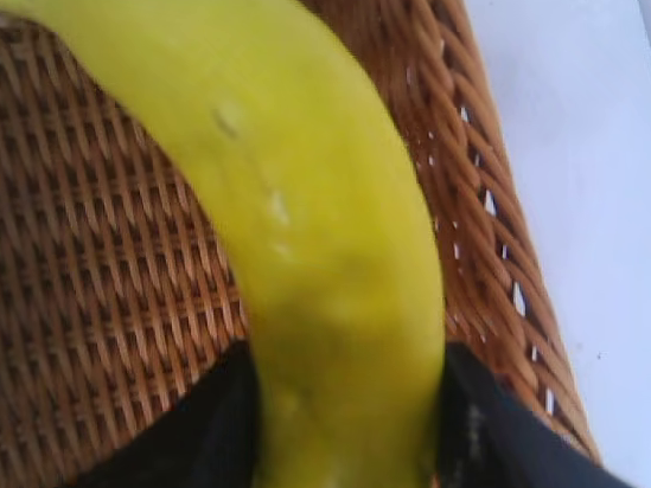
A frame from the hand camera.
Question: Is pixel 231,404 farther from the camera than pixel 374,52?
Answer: No.

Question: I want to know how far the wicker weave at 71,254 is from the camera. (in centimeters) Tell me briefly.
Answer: From the viewpoint of this photo, the wicker weave at 71,254 is 16.7 cm away.

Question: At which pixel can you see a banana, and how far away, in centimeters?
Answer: 308,229, 9.3 cm

